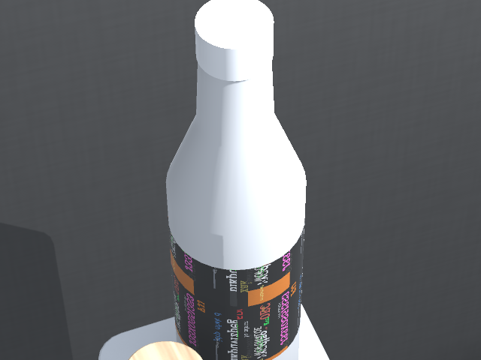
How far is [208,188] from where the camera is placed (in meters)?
0.600

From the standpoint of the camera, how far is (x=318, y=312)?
0.902 metres

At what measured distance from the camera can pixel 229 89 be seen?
565 mm

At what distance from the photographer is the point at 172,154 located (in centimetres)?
75.1

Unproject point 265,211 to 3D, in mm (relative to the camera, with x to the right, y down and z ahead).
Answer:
(10, 13, 605)

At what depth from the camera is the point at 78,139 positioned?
720 millimetres

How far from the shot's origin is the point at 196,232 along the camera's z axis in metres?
0.614

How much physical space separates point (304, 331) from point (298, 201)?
0.470 feet

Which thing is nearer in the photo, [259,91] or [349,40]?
[259,91]

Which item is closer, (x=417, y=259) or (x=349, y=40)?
(x=349, y=40)

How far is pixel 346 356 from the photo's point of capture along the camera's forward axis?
0.951 metres

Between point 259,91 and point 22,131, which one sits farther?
point 22,131

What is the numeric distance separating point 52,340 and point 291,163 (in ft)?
0.902

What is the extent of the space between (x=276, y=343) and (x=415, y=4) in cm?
18.5

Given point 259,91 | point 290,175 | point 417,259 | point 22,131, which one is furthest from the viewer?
point 417,259

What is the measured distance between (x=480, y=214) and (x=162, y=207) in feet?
0.698

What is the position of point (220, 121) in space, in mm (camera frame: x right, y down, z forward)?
(-8, -23, 579)

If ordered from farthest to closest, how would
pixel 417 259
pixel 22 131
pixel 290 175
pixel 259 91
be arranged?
pixel 417 259, pixel 22 131, pixel 290 175, pixel 259 91

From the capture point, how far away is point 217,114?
576 millimetres

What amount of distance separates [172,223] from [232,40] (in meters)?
0.110

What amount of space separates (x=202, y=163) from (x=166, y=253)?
0.220 metres

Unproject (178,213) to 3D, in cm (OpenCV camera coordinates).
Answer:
(-2.6, 1.4, 61.6)

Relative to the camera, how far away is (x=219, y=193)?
0.599m
